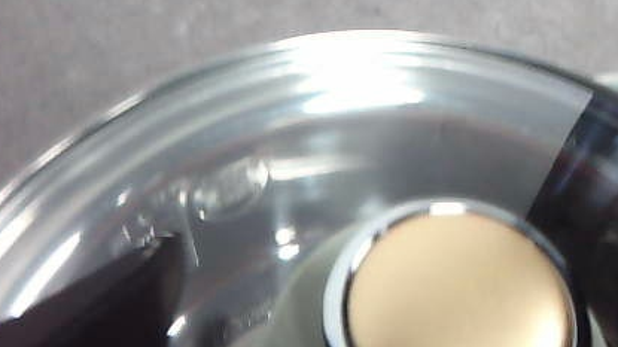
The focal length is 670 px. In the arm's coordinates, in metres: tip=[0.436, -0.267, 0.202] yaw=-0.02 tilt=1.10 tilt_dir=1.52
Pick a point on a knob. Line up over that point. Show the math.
Knob: at (450, 326)
Going straight down, the gripper lands at: (393, 249)
Gap right in the image ≈ 0.008 m
Gap up in the image ≈ -0.019 m
Image right, in the arm's axes = (cos(yaw), sin(yaw)) = (cos(-0.02), sin(-0.02)) = (1.000, -0.020)
Image up, in the arm's axes = (-sin(yaw), cos(yaw)) = (0.020, 1.000)
Move = gap right × image right + gap up × image up = 0.008 × (1.000, -0.020) + (-0.019) × (0.020, 1.000) = (0.008, -0.019) m
Target = tip + move = (0.436, -0.267) + (0.008, -0.019) = (0.444, -0.286) m
Distance to move = √(0.008² + (-0.019)²) = 0.021 m
Lined up before the move (within 0.02 m)? 0.021 ≥ 0.02, so no
